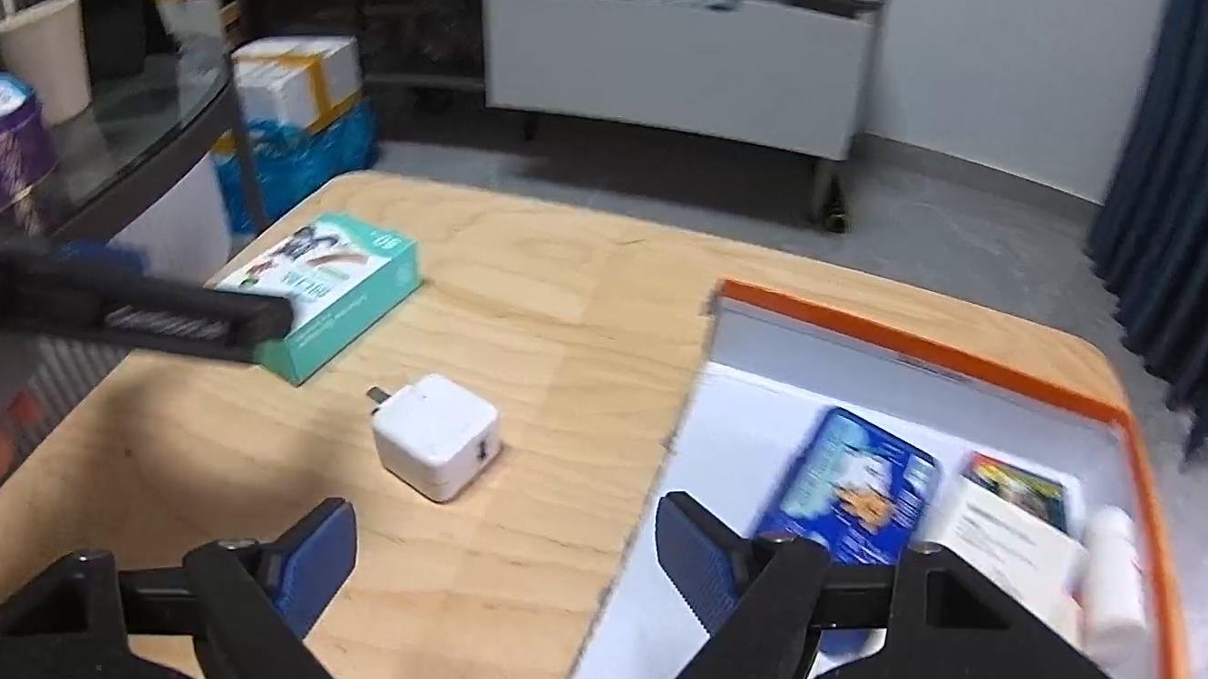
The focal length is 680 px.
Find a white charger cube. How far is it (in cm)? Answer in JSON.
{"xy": [438, 435], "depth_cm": 26.3}
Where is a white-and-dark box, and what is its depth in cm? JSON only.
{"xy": [1018, 512], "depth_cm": 18.0}
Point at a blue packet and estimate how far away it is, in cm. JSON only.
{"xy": [855, 489], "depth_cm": 22.4}
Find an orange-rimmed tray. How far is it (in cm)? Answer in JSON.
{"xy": [919, 344], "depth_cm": 26.9}
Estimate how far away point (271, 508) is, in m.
0.267
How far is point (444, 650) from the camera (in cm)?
22.1
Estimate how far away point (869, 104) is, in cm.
131.3
